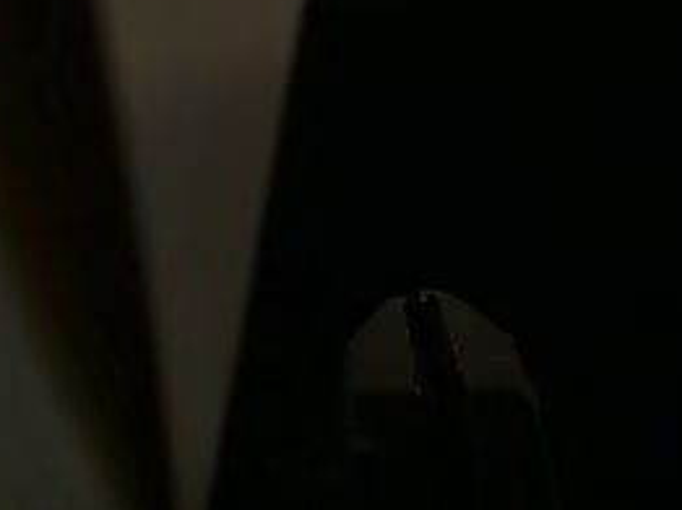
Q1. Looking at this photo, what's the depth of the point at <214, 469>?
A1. 71.3 cm

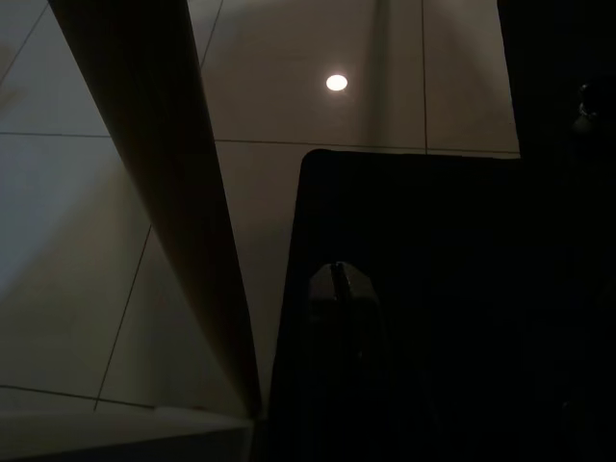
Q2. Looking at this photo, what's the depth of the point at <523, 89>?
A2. 94.0 cm

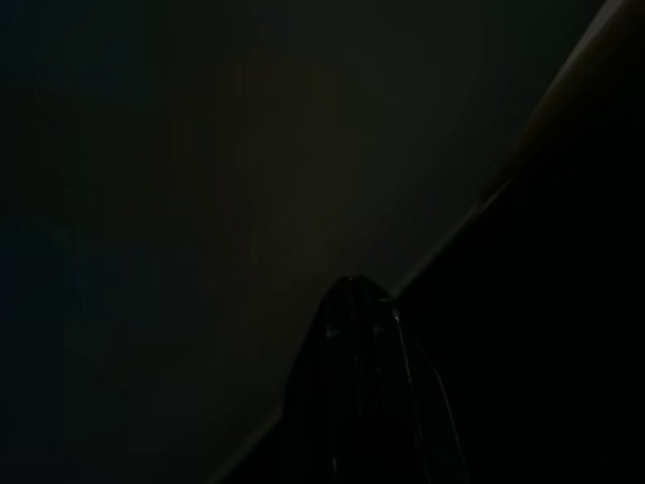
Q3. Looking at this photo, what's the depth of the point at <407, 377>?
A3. 7.8 cm

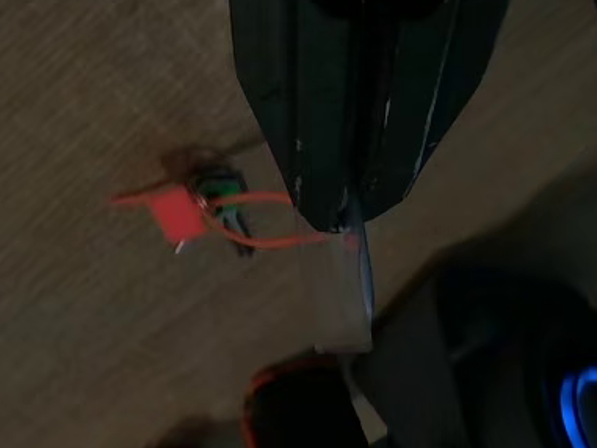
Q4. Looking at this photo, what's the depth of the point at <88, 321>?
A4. 33.1 cm

